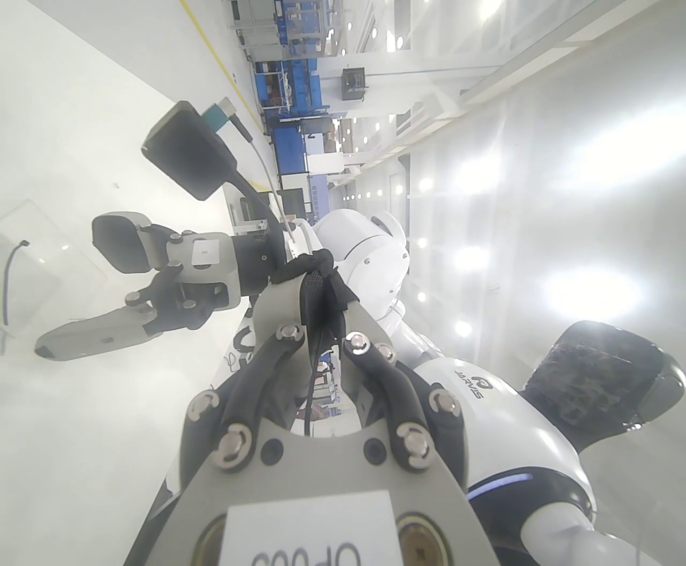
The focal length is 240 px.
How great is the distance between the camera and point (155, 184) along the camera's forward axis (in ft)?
1.433

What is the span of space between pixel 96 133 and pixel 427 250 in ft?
19.899

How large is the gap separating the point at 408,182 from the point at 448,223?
1.779 metres

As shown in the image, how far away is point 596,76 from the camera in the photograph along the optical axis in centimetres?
296.2

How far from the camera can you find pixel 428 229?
5660 mm

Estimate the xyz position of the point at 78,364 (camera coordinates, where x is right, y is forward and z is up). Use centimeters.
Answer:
(-27.5, 26.1, -9.1)

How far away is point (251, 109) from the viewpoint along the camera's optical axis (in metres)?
4.425

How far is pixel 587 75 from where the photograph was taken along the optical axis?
3.042 m

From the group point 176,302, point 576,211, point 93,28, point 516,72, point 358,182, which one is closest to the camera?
point 176,302

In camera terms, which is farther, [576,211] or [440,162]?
[440,162]

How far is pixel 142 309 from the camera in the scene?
0.172m

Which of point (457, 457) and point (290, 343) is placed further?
point (290, 343)

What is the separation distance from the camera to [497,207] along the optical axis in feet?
13.622

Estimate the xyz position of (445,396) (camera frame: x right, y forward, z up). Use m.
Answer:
(0.036, 0.074, -0.036)

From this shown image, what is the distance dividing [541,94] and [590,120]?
85.3cm

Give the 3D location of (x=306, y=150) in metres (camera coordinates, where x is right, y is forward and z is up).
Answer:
(-0.599, 6.047, 3.305)

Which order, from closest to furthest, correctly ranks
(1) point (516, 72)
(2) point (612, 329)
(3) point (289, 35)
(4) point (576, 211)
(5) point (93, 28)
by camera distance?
(2) point (612, 329) → (5) point (93, 28) → (4) point (576, 211) → (1) point (516, 72) → (3) point (289, 35)

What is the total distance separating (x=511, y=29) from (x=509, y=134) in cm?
147.3

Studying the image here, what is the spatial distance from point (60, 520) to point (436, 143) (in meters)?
6.547

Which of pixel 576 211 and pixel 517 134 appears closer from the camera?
pixel 576 211

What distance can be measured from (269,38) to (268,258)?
577.0 centimetres

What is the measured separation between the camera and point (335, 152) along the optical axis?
6.329 meters

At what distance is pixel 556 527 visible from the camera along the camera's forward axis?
0.325m
